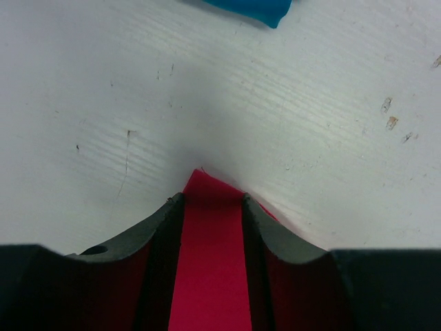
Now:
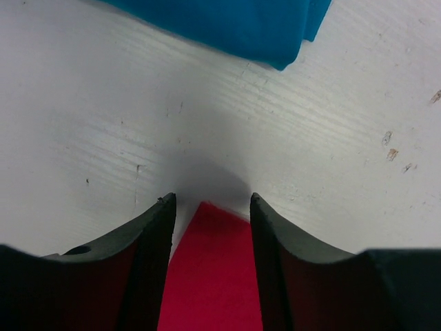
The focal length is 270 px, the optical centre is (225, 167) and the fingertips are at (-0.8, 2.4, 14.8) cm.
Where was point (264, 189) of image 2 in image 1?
[259, 156]
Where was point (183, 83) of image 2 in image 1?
[174, 43]
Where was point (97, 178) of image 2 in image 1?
[87, 144]
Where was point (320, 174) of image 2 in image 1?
[316, 142]
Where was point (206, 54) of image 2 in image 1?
[197, 12]
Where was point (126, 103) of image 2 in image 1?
[116, 65]
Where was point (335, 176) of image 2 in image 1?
[333, 145]
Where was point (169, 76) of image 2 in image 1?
[160, 35]
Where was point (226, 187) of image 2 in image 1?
[219, 153]
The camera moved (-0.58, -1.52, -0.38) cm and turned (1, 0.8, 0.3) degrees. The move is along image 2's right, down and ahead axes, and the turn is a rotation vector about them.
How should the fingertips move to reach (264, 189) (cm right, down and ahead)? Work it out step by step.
Match in image 1: (259, 156)
Lens distortion: small
With the camera's turn undone = (259, 156) rotated by (-1, -0.8, -0.3) degrees = (255, 161)
Shift in y = 161 - 189 = -28 px
Pixels from centre = 161 - 167 = -6 px
Depth = (focal length × move down - pixels from centre × move ahead) / shift = (270 × (-1.52) - (-6) × (-0.38)) / (-28) = (-410.4 - 2.28) / (-28) = -412.68 / (-28) = 14.7 cm
Right of the camera = (x - centre x) × depth / focal length = (264 - 225) × 14.7 / 270 = 2.1 cm
Down from the camera = (y - centre y) × depth / focal length = (189 - 167) × 14.7 / 270 = 1.2 cm
From the fingertips = (right, down, depth) - fingertips = (2.1, 1.2, 14.7) - (-0.8, 2.4, 14.8) = (2.9, -1.2, -0.1) cm
If I closed now, would that point be between the fingertips? maybe
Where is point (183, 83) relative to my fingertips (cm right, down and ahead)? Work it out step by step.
Match in image 1: (174, 43)
Lens distortion: small
With the camera's turn undone = (174, 43) rotated by (-1, -0.8, -0.3) degrees = (170, 49)
Shift in y = 49 - 83 = -34 px
Pixels from centre = 49 - 167 = -118 px
Depth = (focal length × move down - pixels from centre × move ahead) / shift = (270 × (-1.52) - (-118) × (-0.38)) / (-34) = (-410.4 - 44.84) / (-34) = -455.24 / (-34) = 13.4 cm
Right of the camera = (x - centre x) × depth / focal length = (183 - 225) × 13.4 / 270 = -2.1 cm
Down from the camera = (y - centre y) × depth / focal length = (83 - 167) × 13.4 / 270 = -4.2 cm
From the fingertips = (right, down, depth) - fingertips = (-2.1, -4.2, 13.4) - (-0.8, 2.4, 14.8) = (-1.3, -6.6, -1.4) cm
If I closed now, would that point be between the fingertips? no
